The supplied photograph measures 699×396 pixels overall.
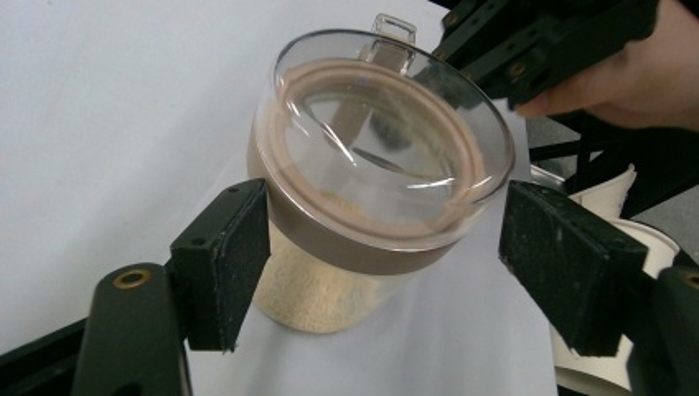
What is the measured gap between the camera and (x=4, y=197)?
158 mm

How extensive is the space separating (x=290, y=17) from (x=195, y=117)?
0.470 feet

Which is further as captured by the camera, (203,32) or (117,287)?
(203,32)

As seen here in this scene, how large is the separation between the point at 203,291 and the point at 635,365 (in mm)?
86

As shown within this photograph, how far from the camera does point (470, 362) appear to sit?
0.18 m

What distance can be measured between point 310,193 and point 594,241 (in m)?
0.06

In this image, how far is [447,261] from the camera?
21.4 cm

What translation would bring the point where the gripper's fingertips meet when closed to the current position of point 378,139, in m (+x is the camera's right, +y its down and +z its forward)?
(0.000, -0.023, 0.017)

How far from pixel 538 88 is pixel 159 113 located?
0.661ft

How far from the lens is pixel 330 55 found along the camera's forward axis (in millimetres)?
119

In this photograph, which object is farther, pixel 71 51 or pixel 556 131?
pixel 556 131

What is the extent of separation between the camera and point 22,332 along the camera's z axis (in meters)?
0.13

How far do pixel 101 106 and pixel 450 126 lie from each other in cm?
19.1

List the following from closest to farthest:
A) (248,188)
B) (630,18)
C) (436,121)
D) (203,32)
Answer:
(248,188), (436,121), (630,18), (203,32)

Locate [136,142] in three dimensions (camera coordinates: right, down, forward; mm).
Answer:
(-116, -30, 193)

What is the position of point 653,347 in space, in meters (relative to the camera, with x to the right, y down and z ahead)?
(0.057, 0.028, 0.066)

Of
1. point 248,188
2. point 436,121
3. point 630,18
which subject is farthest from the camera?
point 630,18

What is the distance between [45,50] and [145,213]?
0.418ft

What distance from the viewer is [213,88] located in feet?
0.76

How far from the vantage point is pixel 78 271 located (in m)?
0.15

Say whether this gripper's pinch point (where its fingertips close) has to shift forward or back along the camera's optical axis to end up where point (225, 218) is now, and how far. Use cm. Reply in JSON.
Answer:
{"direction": "back", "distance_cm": 3.6}

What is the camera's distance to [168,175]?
0.19 metres

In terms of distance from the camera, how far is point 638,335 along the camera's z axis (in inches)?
2.73

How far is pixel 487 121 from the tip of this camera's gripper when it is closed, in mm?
65

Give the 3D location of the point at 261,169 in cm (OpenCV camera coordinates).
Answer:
(-2.3, -0.8, 9.4)

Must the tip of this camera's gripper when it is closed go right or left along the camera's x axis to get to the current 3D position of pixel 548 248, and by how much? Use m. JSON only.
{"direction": "right", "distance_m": 0.038}

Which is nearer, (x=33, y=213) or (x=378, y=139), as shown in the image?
(x=378, y=139)
